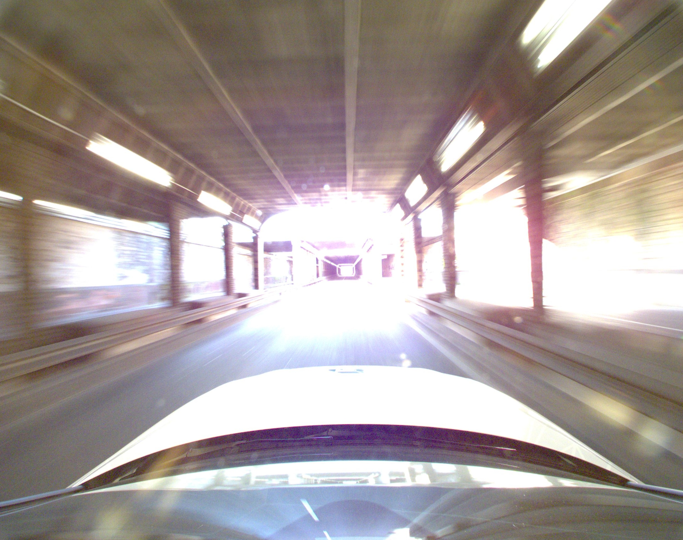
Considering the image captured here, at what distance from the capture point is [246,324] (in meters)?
8.29

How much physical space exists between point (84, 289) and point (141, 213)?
421 cm

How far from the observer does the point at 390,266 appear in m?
54.9

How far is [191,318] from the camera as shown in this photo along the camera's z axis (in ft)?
22.9

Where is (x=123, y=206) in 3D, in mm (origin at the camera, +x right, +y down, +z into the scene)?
(-9614, -2639, 11020)

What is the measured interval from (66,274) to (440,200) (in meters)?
14.1

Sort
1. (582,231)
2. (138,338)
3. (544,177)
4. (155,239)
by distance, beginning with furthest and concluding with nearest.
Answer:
(155,239), (582,231), (138,338), (544,177)

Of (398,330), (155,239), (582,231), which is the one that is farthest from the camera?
(155,239)

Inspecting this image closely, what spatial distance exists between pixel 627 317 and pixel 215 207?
1249 centimetres

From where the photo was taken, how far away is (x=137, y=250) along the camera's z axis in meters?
13.4

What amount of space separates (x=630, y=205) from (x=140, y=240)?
20.6m

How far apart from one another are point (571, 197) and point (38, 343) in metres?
15.5

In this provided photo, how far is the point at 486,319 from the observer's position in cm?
467

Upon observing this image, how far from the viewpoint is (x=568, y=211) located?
10287mm

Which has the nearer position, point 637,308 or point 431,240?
point 637,308

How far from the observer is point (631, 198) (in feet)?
26.3

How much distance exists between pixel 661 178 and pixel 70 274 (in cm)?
2026

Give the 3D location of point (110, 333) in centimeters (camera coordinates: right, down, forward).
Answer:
(-436, 119, 472)

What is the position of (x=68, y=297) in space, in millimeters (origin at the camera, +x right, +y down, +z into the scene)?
(-10775, 1104, 9902)

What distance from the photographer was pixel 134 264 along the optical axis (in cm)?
1315

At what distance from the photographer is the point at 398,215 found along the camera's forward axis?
12299mm

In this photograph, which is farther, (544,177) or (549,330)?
(544,177)

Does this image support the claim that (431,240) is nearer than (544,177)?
No
